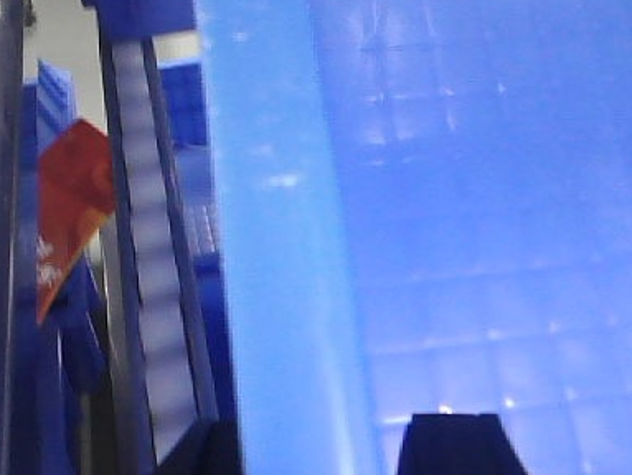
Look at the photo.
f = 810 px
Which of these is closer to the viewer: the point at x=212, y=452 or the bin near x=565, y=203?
point at x=212, y=452

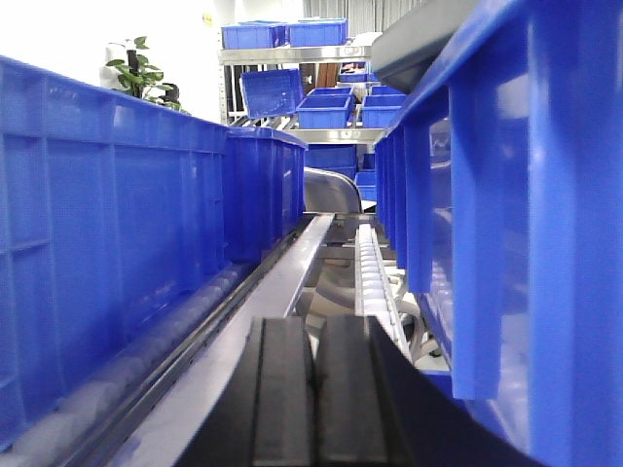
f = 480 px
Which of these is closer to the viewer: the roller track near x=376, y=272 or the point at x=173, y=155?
point at x=173, y=155

